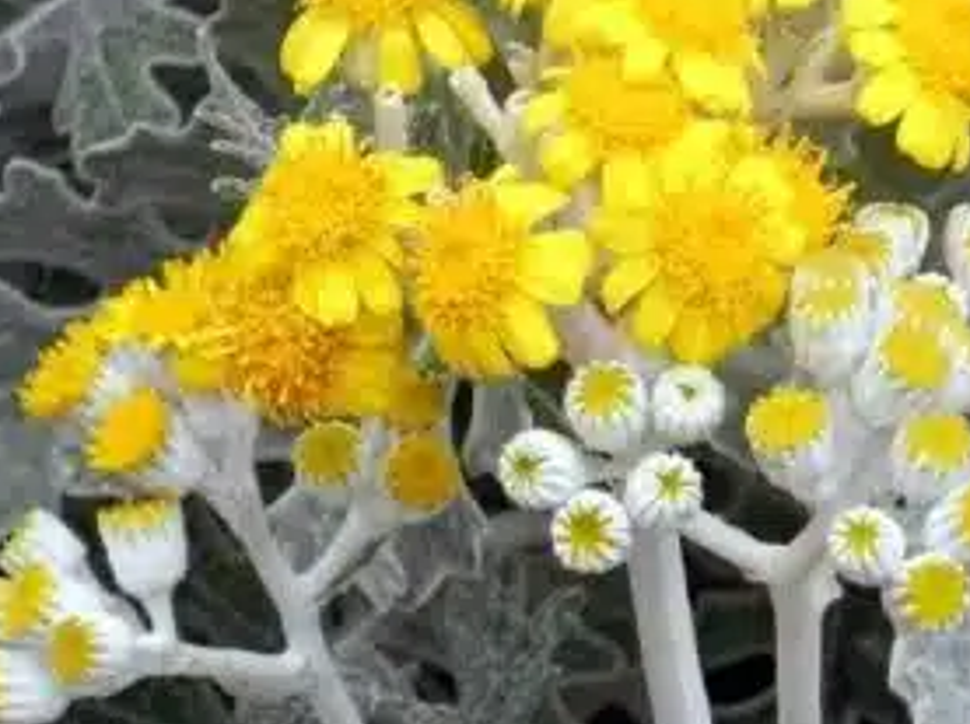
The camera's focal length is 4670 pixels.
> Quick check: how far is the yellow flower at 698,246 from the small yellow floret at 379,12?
3.0 centimeters
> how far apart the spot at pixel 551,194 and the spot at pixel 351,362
Roughly 1.7 centimeters.
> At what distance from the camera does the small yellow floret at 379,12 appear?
Somewhere near 31.0 centimeters.
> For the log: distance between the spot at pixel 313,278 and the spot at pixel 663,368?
2.4 centimeters or so.
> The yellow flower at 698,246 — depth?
The depth is 29.4 centimeters.
